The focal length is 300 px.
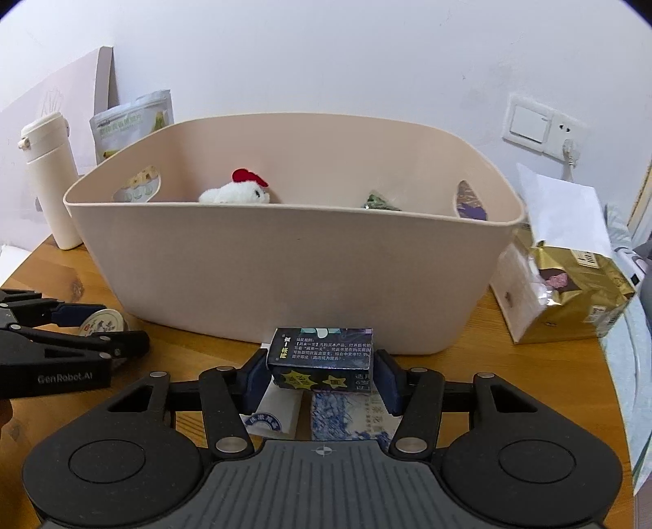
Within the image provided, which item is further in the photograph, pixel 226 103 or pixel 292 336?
pixel 226 103

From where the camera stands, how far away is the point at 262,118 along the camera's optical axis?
0.267 m

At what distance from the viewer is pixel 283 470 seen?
1.97 inches

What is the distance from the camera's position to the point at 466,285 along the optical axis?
0.142m

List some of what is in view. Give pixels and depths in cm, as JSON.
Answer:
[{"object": "beige bin", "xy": [285, 277], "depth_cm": 14.4}, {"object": "dark printed box", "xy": [324, 358], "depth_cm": 11.8}, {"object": "white box", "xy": [277, 411], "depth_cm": 15.7}, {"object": "blue-and-white packet", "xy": [347, 415], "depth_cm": 15.0}, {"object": "plush chicken", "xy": [241, 191], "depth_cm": 27.8}, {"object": "gold bag", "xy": [570, 292], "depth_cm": 16.9}]

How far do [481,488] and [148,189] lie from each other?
45.4cm

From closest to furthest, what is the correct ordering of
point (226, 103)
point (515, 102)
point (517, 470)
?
point (517, 470) → point (515, 102) → point (226, 103)

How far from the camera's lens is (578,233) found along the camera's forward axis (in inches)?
8.09

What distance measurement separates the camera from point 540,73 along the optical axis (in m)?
0.308

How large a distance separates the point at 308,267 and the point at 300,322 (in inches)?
1.74

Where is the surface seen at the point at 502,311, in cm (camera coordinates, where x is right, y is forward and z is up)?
(15.7, 23.3, -2.2)

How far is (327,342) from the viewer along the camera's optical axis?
0.124 m

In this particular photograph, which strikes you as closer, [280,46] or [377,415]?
[377,415]

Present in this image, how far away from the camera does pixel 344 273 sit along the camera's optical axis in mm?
139

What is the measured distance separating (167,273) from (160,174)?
0.550ft

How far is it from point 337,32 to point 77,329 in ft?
1.701

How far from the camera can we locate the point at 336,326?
171 millimetres

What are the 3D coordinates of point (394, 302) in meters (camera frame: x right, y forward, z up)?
(0.036, 0.152, -0.008)
